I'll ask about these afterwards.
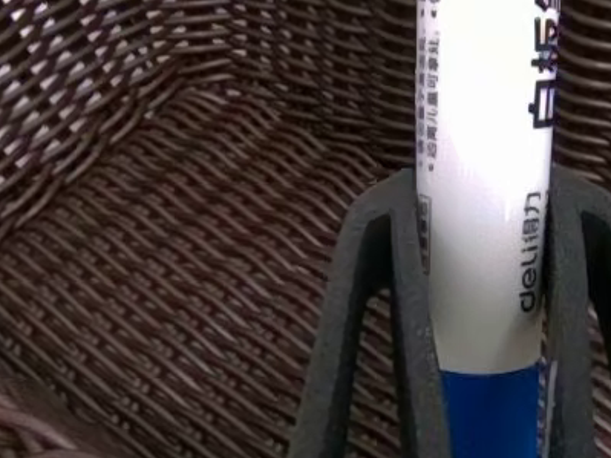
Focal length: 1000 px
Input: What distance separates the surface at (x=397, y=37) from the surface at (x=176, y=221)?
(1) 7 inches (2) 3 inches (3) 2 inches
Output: (2)
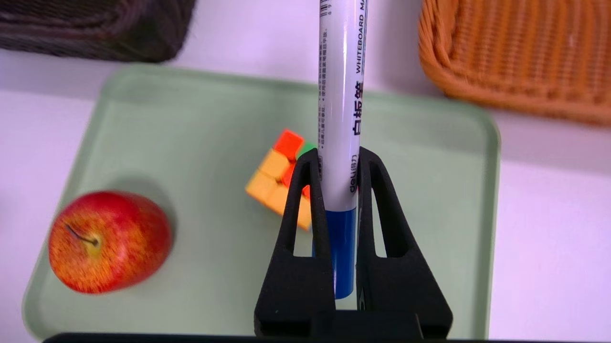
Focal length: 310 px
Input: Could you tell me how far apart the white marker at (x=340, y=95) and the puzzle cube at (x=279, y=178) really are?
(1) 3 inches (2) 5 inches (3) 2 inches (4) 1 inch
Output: (2)
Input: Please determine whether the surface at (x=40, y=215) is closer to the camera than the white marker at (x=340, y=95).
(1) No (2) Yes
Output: (1)
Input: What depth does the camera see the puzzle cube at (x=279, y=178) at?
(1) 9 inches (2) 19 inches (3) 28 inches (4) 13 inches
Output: (1)
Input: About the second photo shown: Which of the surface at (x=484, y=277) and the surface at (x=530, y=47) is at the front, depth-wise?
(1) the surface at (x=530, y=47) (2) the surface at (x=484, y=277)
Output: (2)
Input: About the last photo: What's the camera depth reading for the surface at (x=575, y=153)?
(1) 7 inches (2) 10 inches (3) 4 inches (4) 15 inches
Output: (2)
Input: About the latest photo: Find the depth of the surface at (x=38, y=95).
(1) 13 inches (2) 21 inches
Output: (1)
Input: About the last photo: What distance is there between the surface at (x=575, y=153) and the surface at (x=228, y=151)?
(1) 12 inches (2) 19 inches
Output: (1)
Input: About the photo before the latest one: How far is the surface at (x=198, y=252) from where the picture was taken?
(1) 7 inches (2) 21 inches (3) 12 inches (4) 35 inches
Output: (3)
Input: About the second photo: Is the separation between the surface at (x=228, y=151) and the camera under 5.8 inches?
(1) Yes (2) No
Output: (2)
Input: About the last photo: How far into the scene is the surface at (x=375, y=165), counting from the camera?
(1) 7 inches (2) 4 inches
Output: (2)
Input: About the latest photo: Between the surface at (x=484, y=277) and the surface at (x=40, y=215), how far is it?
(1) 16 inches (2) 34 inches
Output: (1)
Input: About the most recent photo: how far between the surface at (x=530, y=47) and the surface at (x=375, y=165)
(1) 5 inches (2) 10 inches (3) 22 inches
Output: (2)
